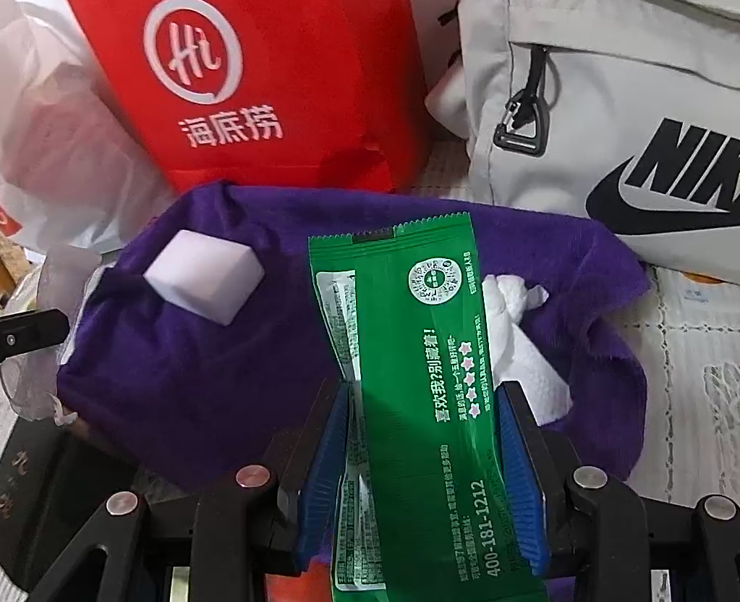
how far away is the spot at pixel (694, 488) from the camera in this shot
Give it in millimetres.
roughly 161 millimetres
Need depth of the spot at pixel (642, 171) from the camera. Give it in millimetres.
roughly 196 millimetres
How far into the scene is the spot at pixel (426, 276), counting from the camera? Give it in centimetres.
roughly 13.7 centimetres
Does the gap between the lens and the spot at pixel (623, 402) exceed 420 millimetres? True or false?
false
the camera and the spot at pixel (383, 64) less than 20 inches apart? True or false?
true
